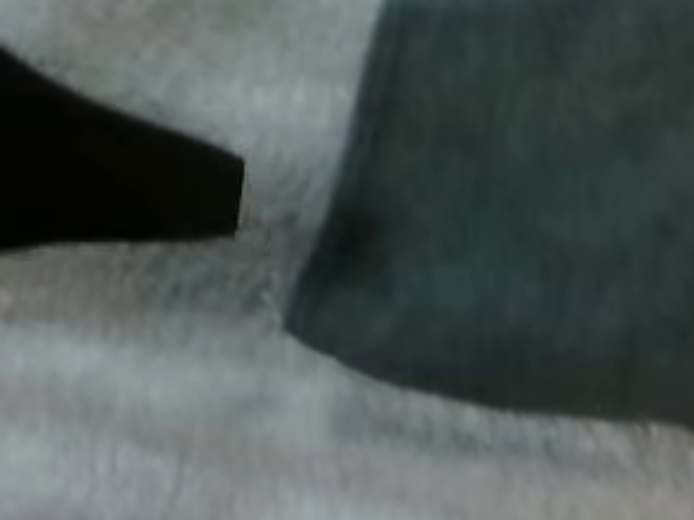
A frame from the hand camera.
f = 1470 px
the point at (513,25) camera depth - 45.9 cm
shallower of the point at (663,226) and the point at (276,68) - the point at (663,226)
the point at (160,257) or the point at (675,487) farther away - the point at (160,257)
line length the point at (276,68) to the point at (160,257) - 7.4 cm
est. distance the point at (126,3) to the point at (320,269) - 13.7 cm
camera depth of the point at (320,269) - 46.5 cm
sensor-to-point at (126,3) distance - 53.4 cm
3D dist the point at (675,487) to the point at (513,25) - 15.3 cm
